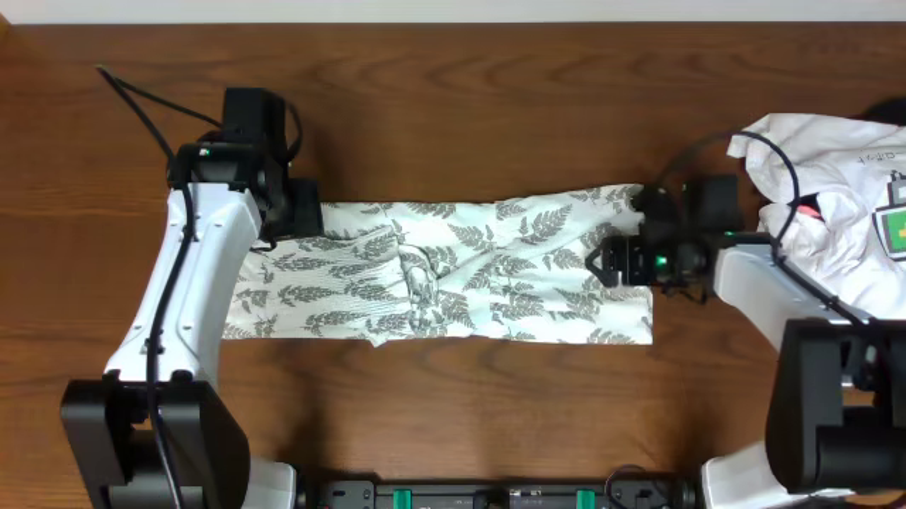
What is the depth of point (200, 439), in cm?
41.5
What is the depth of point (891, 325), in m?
0.471
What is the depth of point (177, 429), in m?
0.412
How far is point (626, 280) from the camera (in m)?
0.823
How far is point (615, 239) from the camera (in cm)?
83.7
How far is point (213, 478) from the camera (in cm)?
43.0
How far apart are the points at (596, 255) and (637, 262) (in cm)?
7.1
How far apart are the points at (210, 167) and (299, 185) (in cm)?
19.5
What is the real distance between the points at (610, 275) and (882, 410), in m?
0.394
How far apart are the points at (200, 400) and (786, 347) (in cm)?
41.5
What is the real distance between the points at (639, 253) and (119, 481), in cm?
62.6
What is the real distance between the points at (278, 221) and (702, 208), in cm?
47.4
